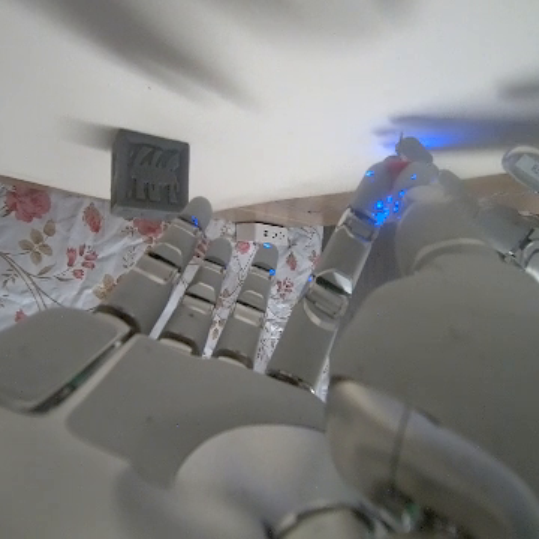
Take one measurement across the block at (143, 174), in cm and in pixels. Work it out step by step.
Physical span ≈ 5.6 cm
Opposite edges: (113, 173), (188, 177)
Apparent span = √((188 − 113)² + (177 − 173)²) = 75 px
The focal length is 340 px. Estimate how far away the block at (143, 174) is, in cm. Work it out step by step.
Depth = focal length × physical span / apparent span = 340 × 5.6 / 75 = 25.4 cm
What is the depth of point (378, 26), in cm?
13.7
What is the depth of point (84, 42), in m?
0.152
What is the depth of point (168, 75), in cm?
17.6
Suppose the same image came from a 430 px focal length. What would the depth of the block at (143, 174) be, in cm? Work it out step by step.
Depth = focal length × physical span / apparent span = 430 × 5.6 / 75 = 32.1 cm
